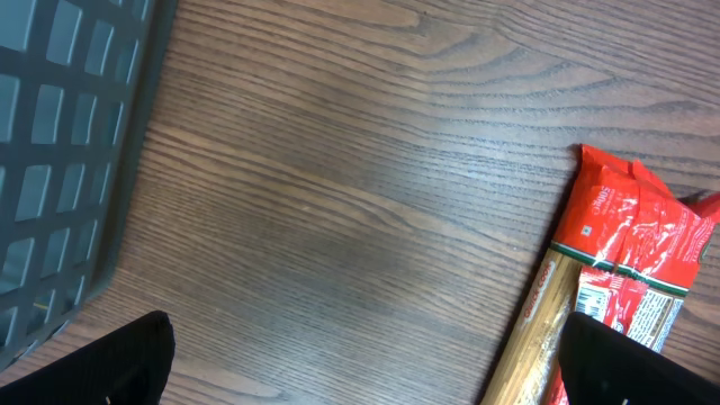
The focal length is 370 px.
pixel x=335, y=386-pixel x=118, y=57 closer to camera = pixel x=118, y=57
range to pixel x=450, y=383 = 263 millimetres
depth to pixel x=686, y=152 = 236 millimetres
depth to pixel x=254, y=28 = 248 millimetres
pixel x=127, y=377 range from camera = 76 millimetres
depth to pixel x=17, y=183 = 157 millimetres
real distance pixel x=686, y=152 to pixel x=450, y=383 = 222 millimetres
